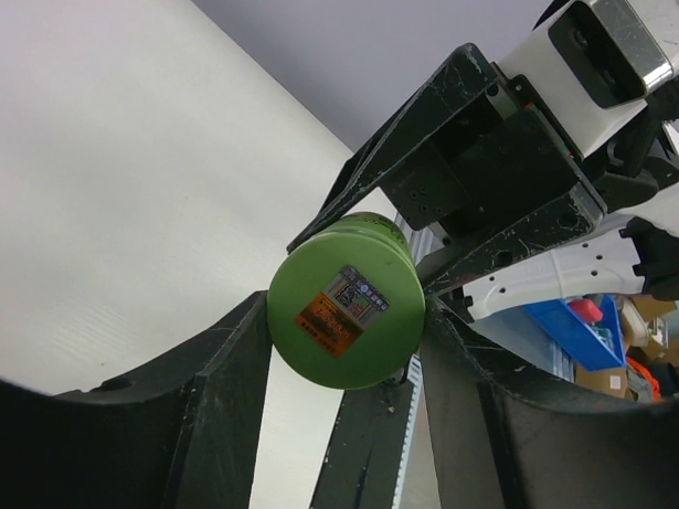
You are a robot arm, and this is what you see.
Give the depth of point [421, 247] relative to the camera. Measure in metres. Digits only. 0.785
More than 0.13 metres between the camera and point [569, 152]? yes
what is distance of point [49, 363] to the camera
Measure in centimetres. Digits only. 37.4
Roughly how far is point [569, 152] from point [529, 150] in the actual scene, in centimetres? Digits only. 1.7
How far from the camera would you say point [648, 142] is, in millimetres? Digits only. 257
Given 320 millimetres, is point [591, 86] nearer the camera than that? yes
